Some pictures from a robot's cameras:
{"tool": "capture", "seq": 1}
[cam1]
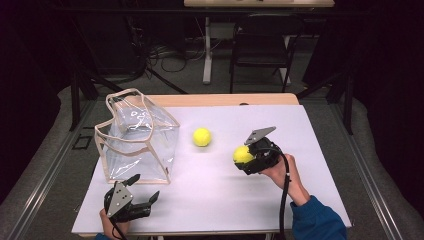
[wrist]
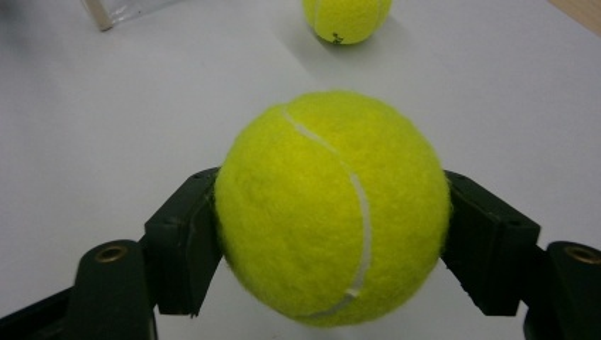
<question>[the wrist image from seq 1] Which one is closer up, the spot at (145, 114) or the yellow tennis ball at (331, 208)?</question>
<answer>yellow tennis ball at (331, 208)</answer>
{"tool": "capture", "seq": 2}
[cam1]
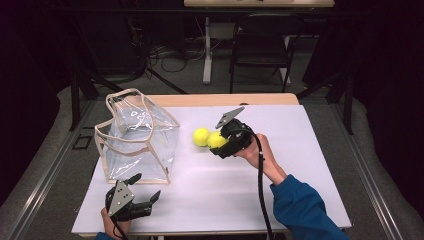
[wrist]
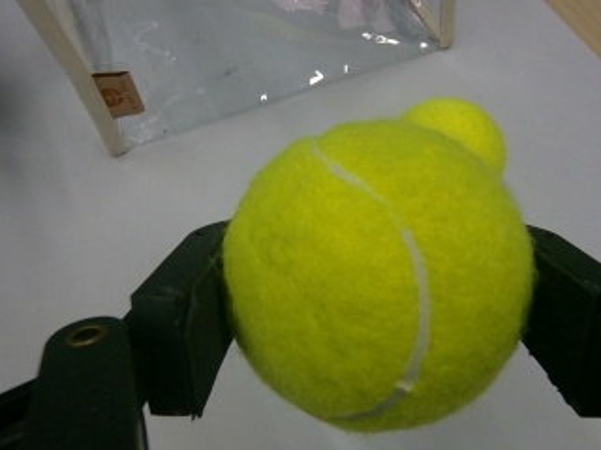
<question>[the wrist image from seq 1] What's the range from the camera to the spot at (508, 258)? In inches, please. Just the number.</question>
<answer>2.7</answer>
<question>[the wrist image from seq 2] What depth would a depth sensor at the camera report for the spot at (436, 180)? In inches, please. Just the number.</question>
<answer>2.8</answer>
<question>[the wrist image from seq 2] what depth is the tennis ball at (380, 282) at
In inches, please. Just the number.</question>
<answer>2.6</answer>
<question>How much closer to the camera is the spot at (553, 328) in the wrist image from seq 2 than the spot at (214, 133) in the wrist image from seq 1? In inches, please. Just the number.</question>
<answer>5.6</answer>
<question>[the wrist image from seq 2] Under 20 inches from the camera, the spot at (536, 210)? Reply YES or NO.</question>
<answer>YES</answer>
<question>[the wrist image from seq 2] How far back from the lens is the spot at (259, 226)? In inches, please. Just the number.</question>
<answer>3.1</answer>
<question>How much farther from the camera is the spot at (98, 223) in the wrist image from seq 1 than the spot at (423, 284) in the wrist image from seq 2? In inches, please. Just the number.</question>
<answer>5.0</answer>
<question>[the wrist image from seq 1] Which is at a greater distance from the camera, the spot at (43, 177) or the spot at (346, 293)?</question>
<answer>spot at (43, 177)</answer>
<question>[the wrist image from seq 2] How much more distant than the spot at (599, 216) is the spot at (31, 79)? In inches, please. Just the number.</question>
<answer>1.8</answer>
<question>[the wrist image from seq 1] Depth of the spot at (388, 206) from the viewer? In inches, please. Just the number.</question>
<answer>2.7</answer>
